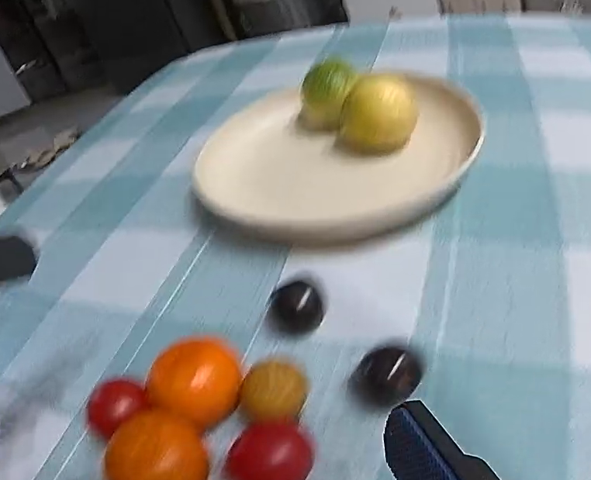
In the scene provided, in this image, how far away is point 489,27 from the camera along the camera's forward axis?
1.572 ft

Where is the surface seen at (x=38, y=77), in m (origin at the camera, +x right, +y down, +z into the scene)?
(-1.485, -1.016, 2.443)

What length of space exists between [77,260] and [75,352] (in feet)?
0.321

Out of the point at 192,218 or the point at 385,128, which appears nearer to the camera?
the point at 385,128

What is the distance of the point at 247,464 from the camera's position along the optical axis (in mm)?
149

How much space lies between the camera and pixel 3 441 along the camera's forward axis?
204 mm

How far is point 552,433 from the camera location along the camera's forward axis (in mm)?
152

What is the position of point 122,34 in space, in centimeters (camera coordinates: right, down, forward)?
(-74.8, -96.9, 195.5)

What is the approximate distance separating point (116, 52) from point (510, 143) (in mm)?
2175

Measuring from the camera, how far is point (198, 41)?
1.960 m

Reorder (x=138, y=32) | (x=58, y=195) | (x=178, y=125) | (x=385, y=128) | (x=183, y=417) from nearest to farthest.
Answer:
(x=183, y=417)
(x=385, y=128)
(x=58, y=195)
(x=178, y=125)
(x=138, y=32)

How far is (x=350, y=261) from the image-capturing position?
0.250 metres

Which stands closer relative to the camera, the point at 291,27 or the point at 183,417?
the point at 183,417

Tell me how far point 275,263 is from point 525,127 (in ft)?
0.680

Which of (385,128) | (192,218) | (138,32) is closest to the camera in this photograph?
(385,128)

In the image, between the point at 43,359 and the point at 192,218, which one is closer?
the point at 43,359

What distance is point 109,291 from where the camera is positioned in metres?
0.282

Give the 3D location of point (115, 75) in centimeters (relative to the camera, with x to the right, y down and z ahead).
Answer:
(-86.2, -84.1, 216.2)

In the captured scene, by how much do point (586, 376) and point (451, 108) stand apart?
20.9cm

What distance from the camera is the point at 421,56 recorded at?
1.472ft

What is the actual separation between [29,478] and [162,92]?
0.496 meters

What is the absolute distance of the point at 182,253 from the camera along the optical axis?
0.294 meters

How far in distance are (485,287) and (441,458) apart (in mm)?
141
